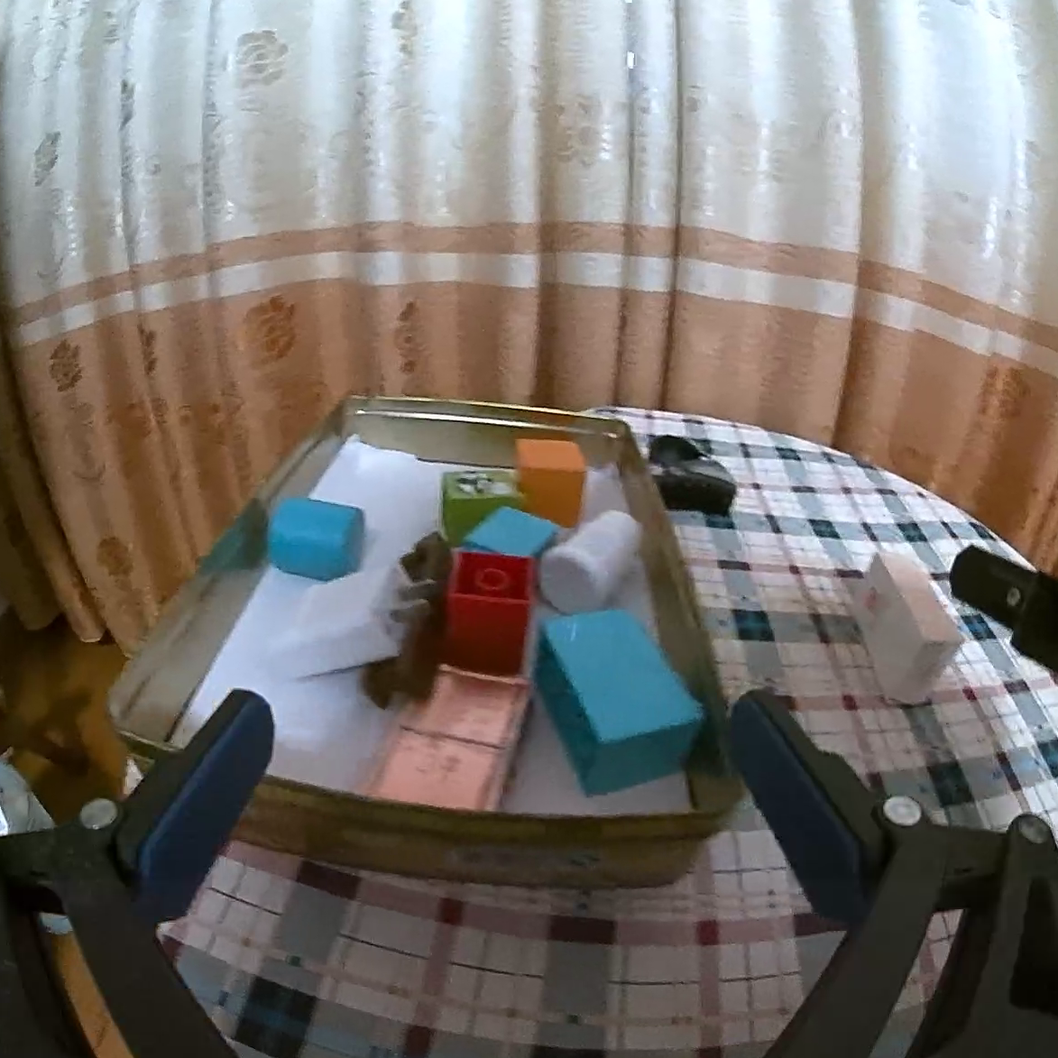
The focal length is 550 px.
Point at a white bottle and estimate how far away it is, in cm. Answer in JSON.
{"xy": [590, 556], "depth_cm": 24.3}
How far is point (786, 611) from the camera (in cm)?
27.2
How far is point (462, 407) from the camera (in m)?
0.368
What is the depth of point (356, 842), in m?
0.138
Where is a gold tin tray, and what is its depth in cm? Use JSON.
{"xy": [479, 850], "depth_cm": 13.4}
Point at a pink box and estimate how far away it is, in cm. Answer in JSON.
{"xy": [451, 745], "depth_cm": 17.0}
